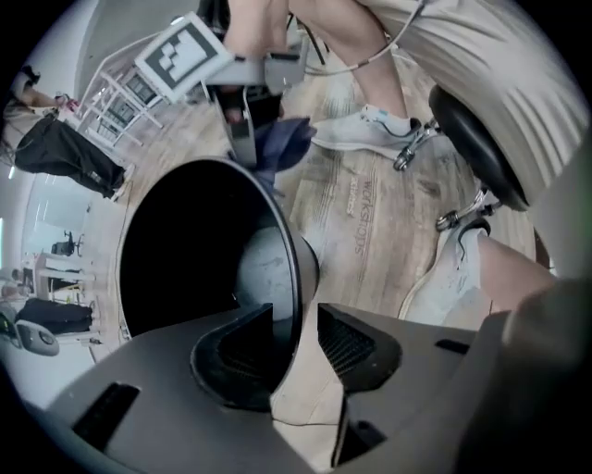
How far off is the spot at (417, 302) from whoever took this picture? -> I'd estimate 0.215 metres.
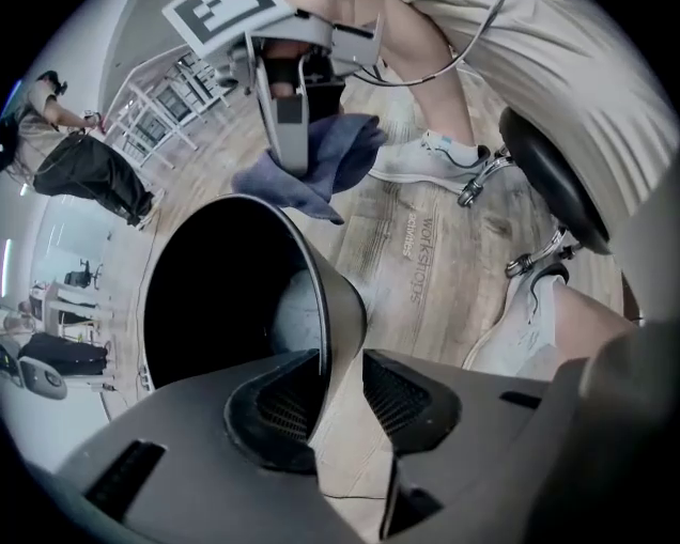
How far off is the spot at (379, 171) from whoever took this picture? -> I'd estimate 0.369 metres.
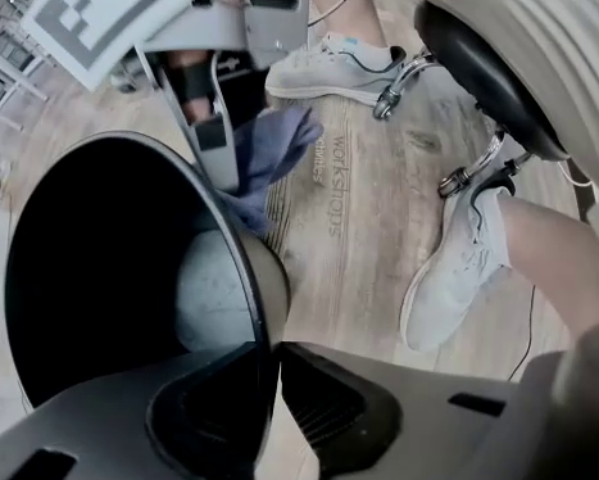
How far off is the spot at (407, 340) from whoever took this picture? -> I'd estimate 0.269 metres.
